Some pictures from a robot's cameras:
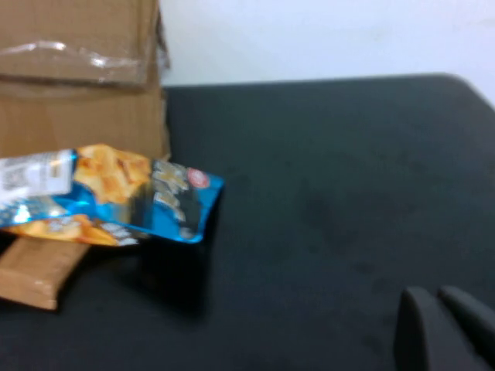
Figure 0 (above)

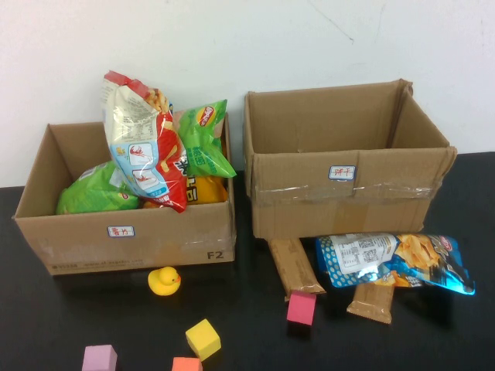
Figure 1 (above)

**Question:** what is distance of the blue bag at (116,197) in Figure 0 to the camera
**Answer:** 35.6 cm.

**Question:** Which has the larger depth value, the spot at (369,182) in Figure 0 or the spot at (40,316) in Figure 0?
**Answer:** The spot at (369,182) in Figure 0.

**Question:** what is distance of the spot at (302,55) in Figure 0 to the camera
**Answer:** 62.6 cm.

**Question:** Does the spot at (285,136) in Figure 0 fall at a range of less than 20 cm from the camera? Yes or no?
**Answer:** No.

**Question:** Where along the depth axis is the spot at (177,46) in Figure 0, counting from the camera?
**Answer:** 59.2 cm.

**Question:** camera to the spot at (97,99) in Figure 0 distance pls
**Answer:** 39.0 cm.

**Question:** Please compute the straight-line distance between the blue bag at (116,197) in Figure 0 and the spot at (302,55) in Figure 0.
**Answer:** 37.3 cm.

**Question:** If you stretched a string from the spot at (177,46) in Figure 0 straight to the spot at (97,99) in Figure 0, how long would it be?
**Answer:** 23.2 cm.

